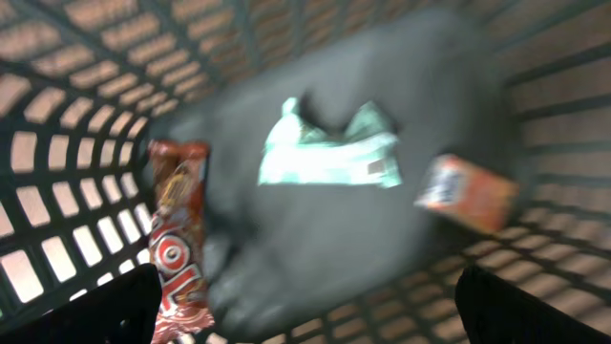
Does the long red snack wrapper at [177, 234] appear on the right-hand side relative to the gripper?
no
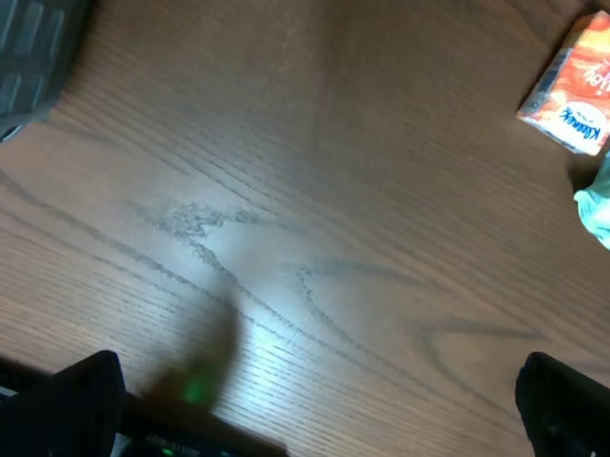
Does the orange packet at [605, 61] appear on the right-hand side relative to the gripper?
yes
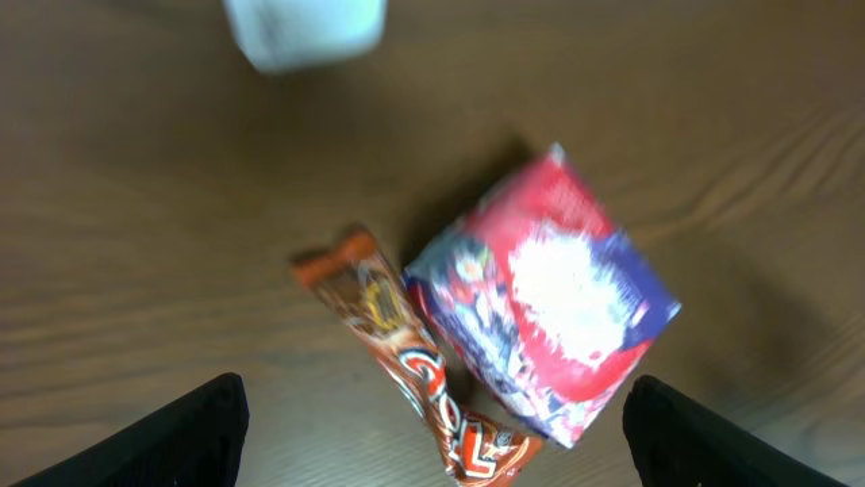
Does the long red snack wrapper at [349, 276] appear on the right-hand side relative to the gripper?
no
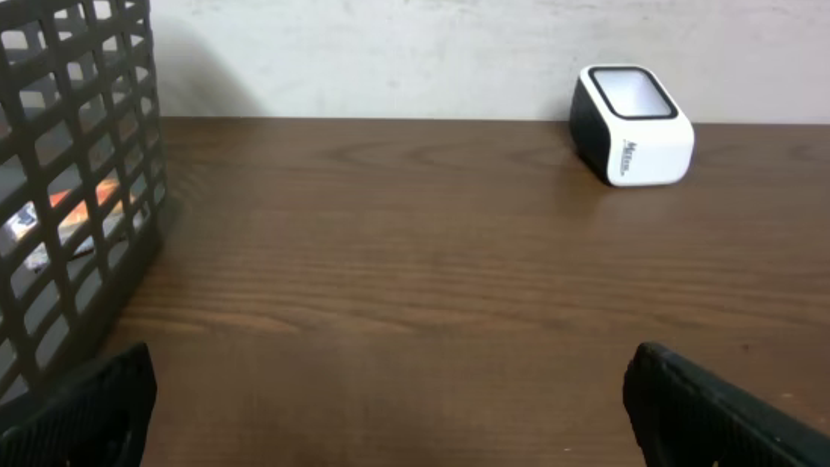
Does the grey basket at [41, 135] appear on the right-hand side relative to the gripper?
no
